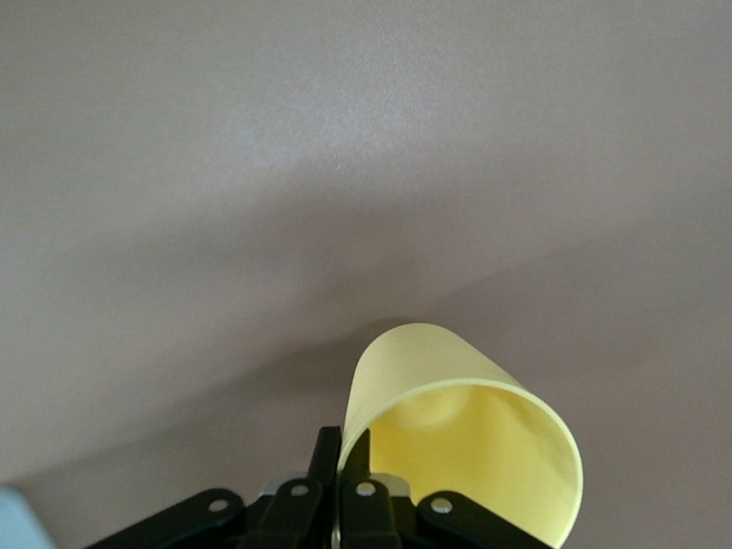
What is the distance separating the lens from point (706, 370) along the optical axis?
0.859 ft

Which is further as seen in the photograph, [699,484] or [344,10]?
[699,484]

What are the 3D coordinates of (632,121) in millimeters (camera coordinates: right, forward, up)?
(134, 228, 77)

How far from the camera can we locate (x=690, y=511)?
0.939ft

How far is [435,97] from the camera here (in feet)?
0.720

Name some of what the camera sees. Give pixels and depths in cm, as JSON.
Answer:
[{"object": "cup", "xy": [465, 447], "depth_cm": 21.3}]

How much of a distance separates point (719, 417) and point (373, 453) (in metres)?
0.220

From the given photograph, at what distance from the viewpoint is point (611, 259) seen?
242 millimetres

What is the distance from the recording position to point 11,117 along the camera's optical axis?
20.9 cm

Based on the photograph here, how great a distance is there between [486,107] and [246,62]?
115 millimetres

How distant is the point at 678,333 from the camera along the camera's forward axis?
25.4 centimetres

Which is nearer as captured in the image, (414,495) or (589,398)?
(414,495)

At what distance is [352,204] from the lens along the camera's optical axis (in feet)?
0.747

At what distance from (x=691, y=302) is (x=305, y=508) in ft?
0.804

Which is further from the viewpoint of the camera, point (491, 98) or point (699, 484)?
point (699, 484)

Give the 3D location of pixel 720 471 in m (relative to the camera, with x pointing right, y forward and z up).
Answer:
(0.223, 0.281, -0.124)

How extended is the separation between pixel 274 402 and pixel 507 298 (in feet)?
0.450

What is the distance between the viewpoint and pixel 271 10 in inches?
8.13
